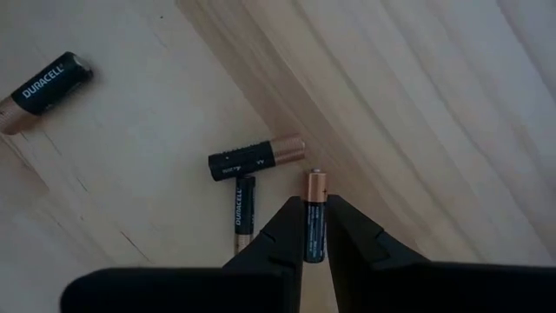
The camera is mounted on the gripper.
sideways and vertical correction to aim the gripper at the black-and-copper battery @ <56, 81> (inches)? A rough figure will do. Return JSON. Use signs: + is right and down.
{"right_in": -5, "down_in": -2}

camera to the black-and-copper battery @ <56, 81> distance pls
Give it in inches. A rough figure will do. Return JSON.
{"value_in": 5}

